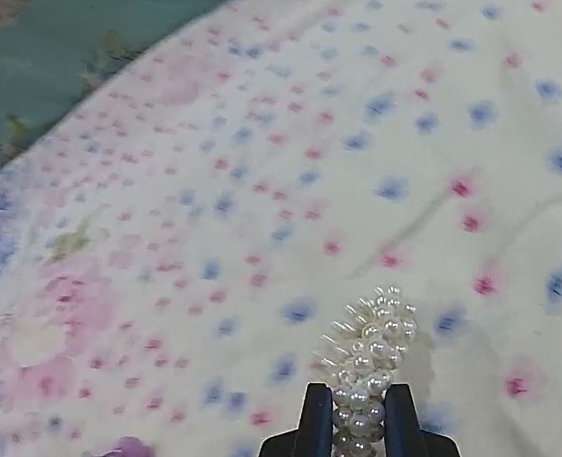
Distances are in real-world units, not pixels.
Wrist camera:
**Question:** how far the spot at pixel column 439, row 220 from the spot at pixel column 384, row 374
**Answer:** ~7.1 cm

**Question:** In this picture, how far from the camera is the spot at pixel column 470, row 101?
**Answer:** ~20.4 cm

**Question:** For this image, determine the depth of the spot at pixel column 510, row 25.
**Answer:** ~22.5 cm

**Question:** Find the depth of the spot at pixel column 393, row 40.
**Answer:** ~28.3 cm

